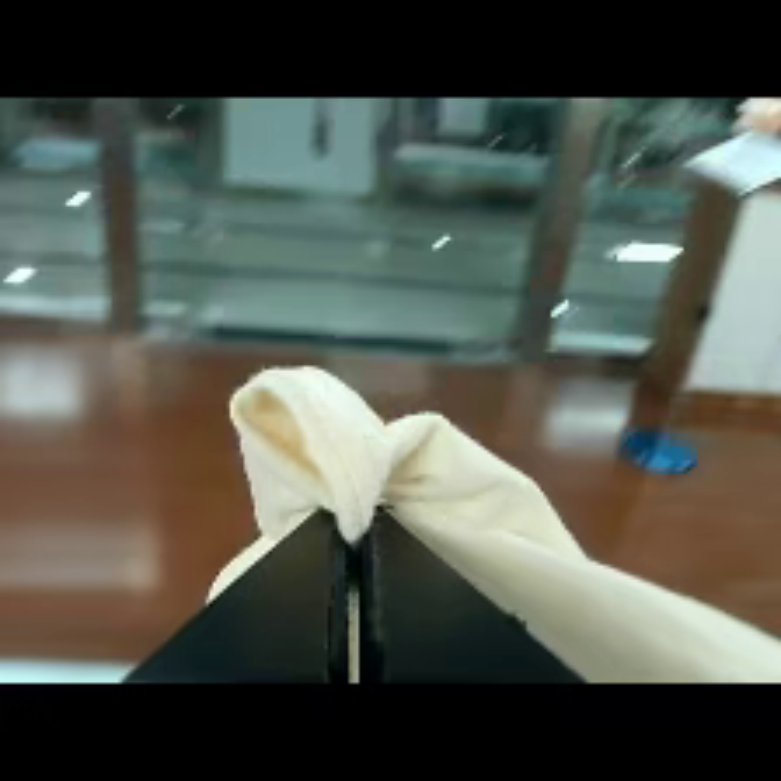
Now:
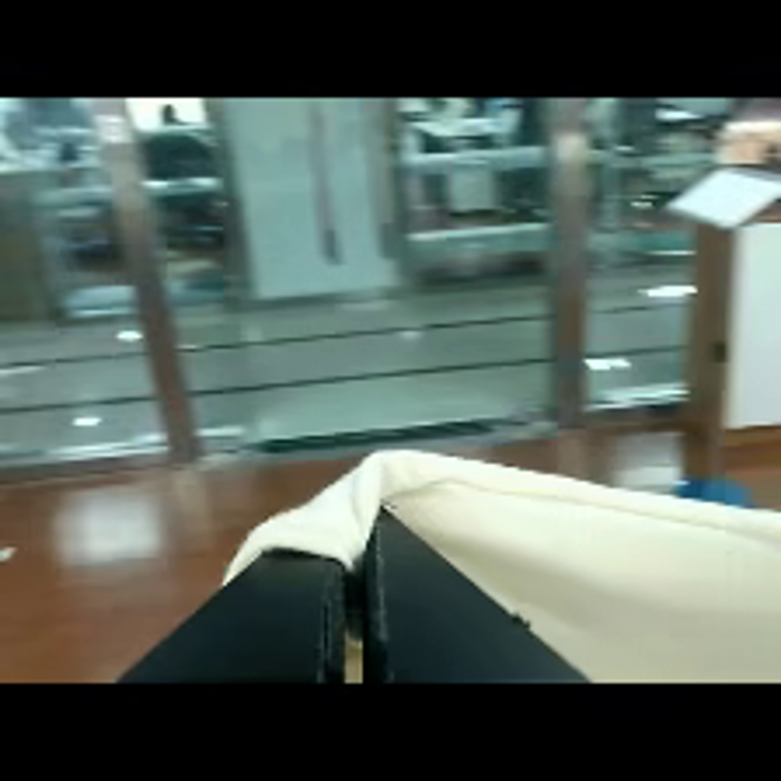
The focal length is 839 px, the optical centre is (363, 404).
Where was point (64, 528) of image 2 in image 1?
out of view
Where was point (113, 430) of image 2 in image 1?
[49, 289]
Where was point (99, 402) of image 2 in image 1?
[38, 259]
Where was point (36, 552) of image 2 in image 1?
out of view
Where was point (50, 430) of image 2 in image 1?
out of view
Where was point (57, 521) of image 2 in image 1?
out of view
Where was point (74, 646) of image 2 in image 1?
out of view
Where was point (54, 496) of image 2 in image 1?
out of view
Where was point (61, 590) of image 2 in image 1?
out of view
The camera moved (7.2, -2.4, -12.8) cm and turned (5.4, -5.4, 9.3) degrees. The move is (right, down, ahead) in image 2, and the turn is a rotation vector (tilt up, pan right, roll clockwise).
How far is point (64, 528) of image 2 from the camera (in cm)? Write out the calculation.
Match in image 1: out of view, so can't triangulate
Depth by eye ≈ 144.3 cm
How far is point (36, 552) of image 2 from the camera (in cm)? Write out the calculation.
Match in image 1: out of view, so can't triangulate
Depth by eye ≈ 137.6 cm
